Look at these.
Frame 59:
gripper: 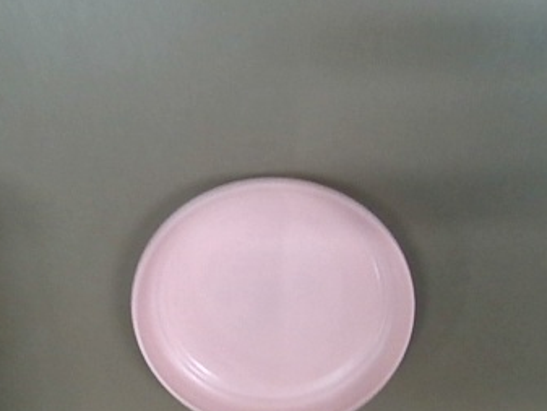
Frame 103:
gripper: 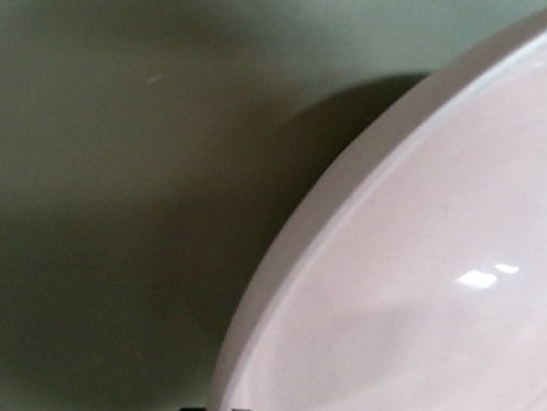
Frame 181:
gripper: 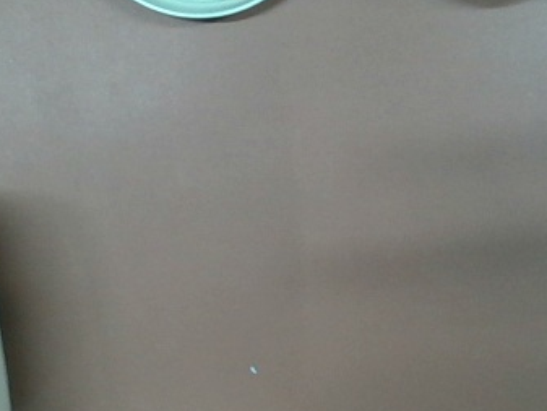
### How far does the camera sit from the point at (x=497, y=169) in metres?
0.530

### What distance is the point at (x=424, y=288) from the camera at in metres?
0.545

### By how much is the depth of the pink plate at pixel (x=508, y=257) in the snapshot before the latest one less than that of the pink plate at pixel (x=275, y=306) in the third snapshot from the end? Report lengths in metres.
0.262

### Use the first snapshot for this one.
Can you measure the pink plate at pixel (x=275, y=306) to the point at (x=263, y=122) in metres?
0.135

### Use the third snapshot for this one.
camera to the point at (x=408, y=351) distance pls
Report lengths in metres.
0.554

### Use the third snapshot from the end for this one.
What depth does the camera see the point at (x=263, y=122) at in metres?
0.424

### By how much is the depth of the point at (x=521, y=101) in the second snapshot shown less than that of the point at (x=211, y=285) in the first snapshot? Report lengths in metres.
0.285

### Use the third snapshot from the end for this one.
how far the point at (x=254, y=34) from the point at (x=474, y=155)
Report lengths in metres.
0.169

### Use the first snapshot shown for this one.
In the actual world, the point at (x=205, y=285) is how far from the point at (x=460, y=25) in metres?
0.245

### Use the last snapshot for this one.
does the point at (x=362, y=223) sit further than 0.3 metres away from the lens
yep

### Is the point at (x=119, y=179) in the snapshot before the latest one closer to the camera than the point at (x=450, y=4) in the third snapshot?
yep

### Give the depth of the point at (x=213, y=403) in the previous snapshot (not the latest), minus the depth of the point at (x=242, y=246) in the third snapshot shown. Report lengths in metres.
-0.401

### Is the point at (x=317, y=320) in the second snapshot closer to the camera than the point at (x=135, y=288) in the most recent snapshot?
yep

